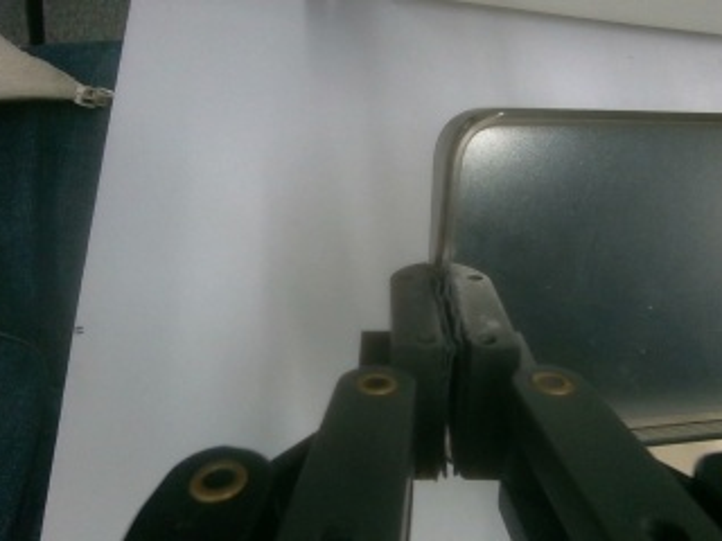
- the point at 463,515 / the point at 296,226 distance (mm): 130
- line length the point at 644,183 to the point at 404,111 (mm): 132
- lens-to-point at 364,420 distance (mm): 63
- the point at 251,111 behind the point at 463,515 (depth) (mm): 50
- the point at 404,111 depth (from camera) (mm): 238
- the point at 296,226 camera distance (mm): 209
